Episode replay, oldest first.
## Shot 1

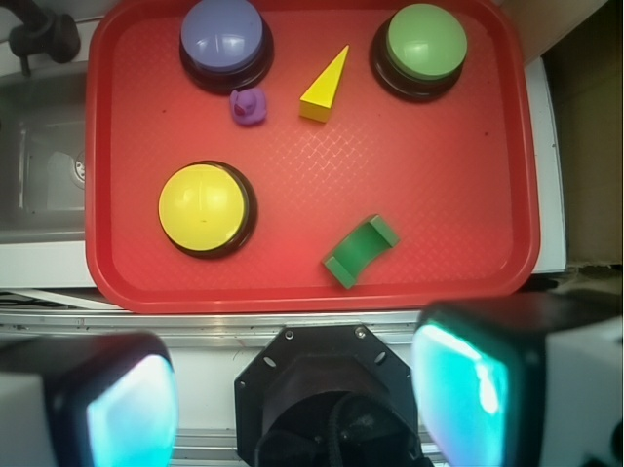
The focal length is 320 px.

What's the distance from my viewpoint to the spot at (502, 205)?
Approximately 0.296 m
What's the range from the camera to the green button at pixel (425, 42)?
Approximately 0.268 m
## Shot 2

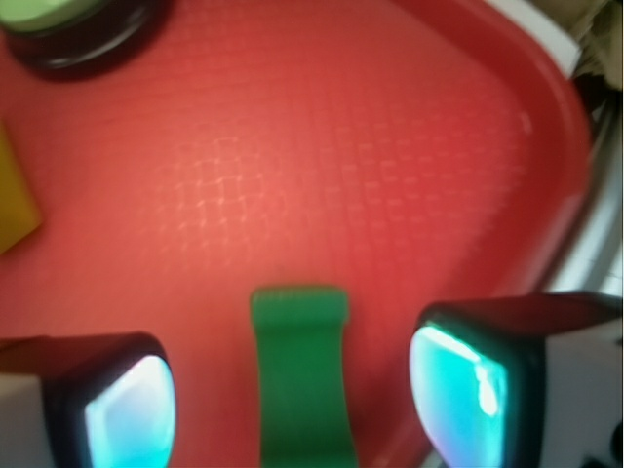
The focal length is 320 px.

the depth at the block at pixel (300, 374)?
Approximately 0.104 m
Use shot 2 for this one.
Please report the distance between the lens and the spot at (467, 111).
Approximately 0.137 m
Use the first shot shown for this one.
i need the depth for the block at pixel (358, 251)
Approximately 0.279 m
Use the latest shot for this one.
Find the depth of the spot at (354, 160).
Approximately 0.133 m
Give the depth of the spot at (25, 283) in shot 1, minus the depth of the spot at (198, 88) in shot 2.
0.153 m
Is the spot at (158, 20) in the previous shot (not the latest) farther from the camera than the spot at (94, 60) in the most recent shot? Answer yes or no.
Yes
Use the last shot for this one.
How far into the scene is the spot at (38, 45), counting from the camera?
Approximately 0.120 m
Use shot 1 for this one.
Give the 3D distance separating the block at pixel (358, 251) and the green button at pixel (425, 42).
Approximately 0.191 m
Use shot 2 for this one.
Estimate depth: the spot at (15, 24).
Approximately 0.111 m
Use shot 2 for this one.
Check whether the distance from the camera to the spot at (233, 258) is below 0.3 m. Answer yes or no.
Yes
